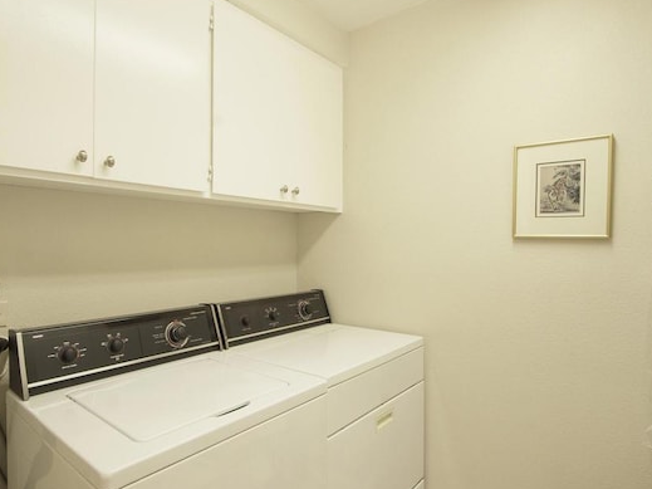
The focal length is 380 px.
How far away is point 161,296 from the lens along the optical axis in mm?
1617

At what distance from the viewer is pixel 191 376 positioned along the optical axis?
4.01ft

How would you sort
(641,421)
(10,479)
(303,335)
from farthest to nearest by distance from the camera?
(303,335)
(641,421)
(10,479)

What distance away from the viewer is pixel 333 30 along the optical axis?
1968mm

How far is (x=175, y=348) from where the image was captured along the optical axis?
4.54 ft

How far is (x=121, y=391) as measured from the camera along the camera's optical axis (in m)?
1.08

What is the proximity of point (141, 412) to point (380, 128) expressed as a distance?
5.28ft

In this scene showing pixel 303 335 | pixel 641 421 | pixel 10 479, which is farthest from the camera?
pixel 303 335

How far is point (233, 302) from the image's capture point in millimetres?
1661

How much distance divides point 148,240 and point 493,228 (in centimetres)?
145

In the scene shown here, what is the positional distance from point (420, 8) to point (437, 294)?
1343 millimetres

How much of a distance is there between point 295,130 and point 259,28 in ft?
1.43

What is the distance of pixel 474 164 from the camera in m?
1.69

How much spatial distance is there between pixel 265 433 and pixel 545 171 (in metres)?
1.37

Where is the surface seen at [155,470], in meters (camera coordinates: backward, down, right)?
(-0.75, 0.45, -0.34)

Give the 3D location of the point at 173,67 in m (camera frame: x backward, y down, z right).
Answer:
(-1.29, -0.61, -0.52)

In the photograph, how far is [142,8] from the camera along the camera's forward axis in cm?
120

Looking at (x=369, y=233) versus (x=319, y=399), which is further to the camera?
(x=369, y=233)

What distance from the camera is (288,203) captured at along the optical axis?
175cm

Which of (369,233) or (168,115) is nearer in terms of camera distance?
(168,115)

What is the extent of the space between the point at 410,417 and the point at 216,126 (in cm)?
146

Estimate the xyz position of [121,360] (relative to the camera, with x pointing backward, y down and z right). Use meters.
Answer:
(-1.23, 0.38, -0.68)

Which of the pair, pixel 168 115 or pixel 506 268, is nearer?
pixel 168 115
